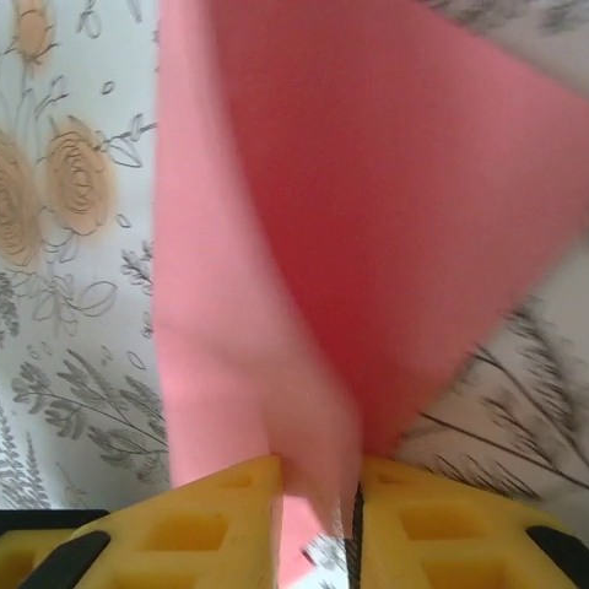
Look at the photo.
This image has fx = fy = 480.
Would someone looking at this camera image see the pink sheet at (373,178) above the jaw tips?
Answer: Yes.
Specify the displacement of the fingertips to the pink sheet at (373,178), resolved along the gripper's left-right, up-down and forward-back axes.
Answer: Shift 0.009 metres right, 0.056 metres up and 0.006 metres forward.
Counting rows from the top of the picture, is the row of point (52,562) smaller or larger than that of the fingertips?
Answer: The row number is larger for point (52,562).
